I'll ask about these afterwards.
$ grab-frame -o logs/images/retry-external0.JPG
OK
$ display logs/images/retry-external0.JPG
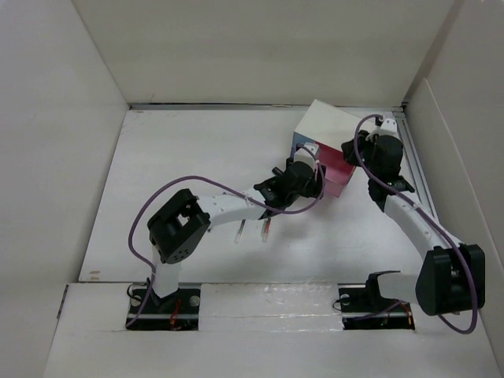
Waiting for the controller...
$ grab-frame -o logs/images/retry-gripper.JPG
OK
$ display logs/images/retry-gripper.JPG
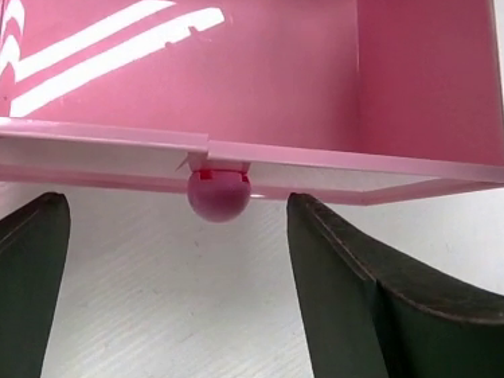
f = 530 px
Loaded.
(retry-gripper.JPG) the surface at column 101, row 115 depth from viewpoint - 18 cm
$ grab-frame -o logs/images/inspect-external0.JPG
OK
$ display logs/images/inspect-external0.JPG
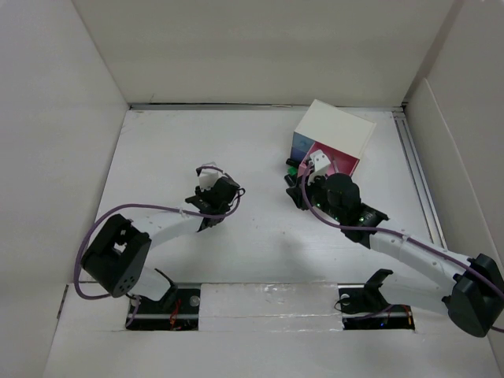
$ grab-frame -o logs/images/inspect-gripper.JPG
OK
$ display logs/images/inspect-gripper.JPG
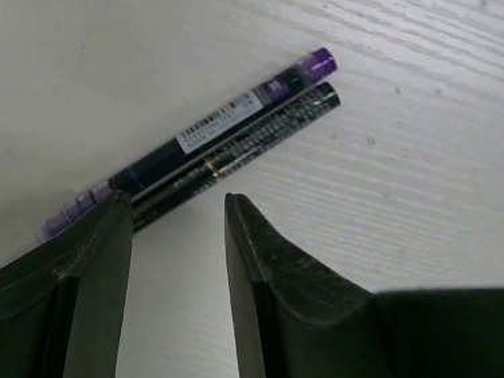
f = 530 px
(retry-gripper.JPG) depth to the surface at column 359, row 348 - 9 cm
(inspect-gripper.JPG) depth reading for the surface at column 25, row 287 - 8 cm
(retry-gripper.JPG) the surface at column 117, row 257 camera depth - 26 cm
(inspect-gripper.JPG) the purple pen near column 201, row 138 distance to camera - 18 cm
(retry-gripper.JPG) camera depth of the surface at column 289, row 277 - 29 cm
